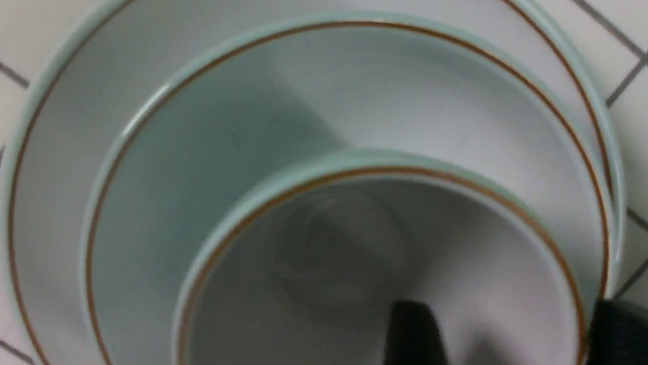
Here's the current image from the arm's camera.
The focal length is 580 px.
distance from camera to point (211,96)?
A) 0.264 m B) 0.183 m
B
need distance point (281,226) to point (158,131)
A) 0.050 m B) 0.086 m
A
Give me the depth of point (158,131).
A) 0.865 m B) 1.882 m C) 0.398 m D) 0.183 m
D
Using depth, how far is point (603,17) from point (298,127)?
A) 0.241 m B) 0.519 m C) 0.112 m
C
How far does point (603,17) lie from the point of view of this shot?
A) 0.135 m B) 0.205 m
B
